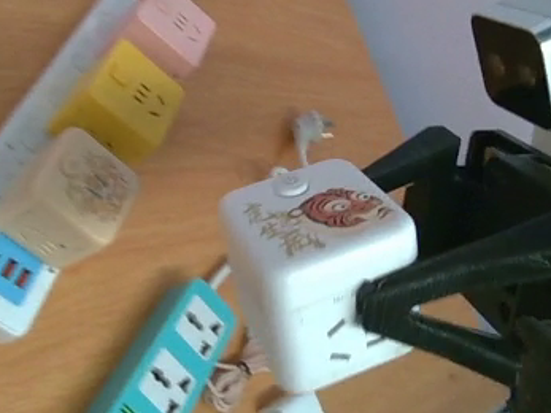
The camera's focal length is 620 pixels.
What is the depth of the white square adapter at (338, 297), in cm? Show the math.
Real span ≈ 7.3 cm
Edges: (296, 170), (363, 370)
Span in pixels = √((363 − 296)² + (370 − 170)²) = 211 px
Distance from the camera = focal length × real span ÷ span in pixels = 620 × 7.3 ÷ 211 = 21.5 cm
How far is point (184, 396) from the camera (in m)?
0.404
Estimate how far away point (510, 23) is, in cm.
21.8
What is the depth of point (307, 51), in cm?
75.4
